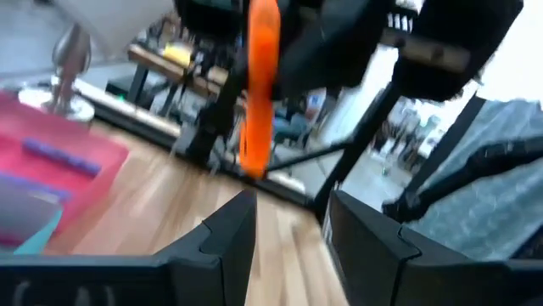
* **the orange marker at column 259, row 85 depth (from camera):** 109mm
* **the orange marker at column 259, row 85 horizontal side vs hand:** left
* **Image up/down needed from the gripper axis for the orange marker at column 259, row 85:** up
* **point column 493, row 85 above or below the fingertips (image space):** above
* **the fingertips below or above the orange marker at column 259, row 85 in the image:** below
